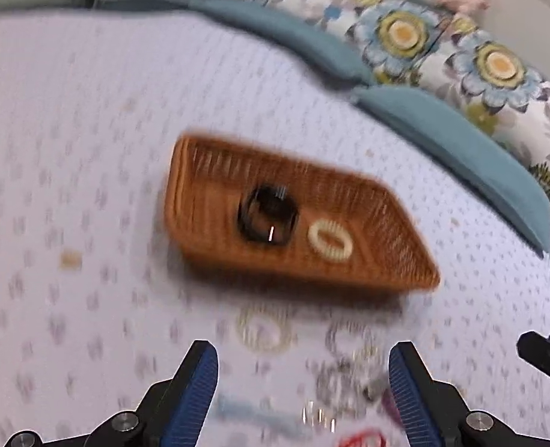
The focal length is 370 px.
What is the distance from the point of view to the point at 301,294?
1.196 ft

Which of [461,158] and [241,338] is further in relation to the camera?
[461,158]

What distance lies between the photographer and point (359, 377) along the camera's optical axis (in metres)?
0.31

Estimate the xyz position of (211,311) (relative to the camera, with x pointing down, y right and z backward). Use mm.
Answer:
(74, -54, -305)

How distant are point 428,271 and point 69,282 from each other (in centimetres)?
35.4

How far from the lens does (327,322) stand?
349 mm

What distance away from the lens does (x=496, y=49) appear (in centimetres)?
91.6

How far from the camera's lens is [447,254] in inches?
22.51

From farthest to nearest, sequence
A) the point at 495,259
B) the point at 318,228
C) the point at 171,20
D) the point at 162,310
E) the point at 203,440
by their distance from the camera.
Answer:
the point at 171,20 → the point at 495,259 → the point at 318,228 → the point at 162,310 → the point at 203,440

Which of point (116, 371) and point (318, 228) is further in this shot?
point (318, 228)

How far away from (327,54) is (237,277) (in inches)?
30.28

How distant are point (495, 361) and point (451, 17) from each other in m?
1.14

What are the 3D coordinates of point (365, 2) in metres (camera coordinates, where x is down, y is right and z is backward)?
(-0.751, 0.286, -1.065)

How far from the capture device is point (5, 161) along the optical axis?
32.5 centimetres

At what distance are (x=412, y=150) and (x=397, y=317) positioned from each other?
57.7cm

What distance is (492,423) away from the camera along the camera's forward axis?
0.07 metres

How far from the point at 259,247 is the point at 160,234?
99 millimetres

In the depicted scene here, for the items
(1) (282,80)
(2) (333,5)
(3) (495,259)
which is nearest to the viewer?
(3) (495,259)

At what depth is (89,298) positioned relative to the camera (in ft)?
0.85

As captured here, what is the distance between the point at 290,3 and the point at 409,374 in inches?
52.77

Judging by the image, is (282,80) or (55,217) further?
(282,80)

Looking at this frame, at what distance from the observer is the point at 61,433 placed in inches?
6.85

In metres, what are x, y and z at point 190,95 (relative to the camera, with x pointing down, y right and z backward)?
(-0.230, -0.153, -0.629)
